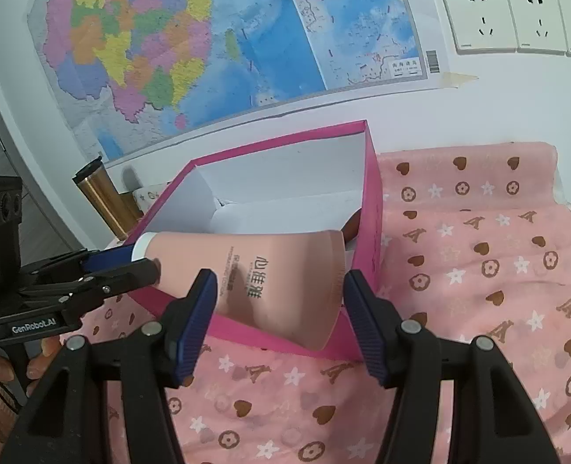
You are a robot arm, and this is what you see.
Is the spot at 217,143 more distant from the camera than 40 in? No.
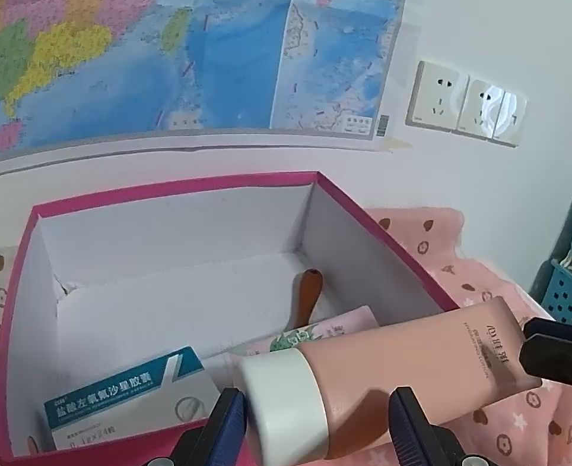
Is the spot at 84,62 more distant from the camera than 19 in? No.
